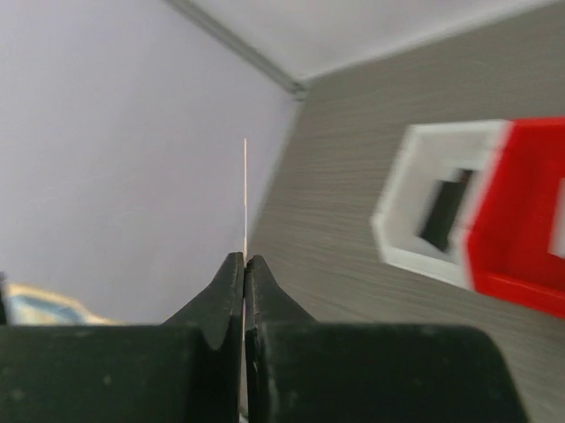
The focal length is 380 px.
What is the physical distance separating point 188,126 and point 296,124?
243 mm

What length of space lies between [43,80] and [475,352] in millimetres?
832

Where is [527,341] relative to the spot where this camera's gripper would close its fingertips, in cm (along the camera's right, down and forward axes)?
(25.3, 10.7, 24.0)

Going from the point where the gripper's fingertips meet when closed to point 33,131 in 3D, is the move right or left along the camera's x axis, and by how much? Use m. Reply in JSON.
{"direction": "left", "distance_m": 0.448}

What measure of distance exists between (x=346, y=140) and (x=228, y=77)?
0.36m

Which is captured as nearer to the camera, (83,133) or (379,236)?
(379,236)

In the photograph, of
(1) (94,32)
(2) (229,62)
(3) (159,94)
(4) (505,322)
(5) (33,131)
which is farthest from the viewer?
(2) (229,62)

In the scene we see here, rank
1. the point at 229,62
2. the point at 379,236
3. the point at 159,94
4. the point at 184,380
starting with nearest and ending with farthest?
1. the point at 184,380
2. the point at 379,236
3. the point at 159,94
4. the point at 229,62

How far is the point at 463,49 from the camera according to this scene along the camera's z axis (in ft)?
1.93

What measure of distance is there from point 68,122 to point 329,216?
0.53 metres

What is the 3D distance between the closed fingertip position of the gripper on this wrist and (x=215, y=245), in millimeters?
790

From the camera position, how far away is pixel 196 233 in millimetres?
887

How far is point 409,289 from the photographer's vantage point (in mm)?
503

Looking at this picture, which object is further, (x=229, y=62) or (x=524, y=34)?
(x=229, y=62)

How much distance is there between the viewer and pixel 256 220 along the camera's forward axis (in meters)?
0.84

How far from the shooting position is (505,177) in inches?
16.25

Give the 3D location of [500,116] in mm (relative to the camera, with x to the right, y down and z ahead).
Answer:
(271, -119, 500)

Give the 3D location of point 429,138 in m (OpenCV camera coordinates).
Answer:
(0.187, -0.093, 0.505)

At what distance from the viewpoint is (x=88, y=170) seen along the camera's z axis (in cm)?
73.6

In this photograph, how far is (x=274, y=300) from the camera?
0.10 m

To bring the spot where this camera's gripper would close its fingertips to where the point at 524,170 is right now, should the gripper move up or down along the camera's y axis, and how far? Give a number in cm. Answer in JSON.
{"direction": "up", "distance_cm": 6.4}

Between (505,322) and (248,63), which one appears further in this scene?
(248,63)

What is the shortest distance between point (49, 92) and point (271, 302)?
77.4 cm

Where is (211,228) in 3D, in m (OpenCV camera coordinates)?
(-0.172, 0.042, 0.909)

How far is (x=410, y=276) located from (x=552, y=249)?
0.16 meters

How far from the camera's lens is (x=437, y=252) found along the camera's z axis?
0.49 meters

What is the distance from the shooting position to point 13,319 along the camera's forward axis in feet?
0.89
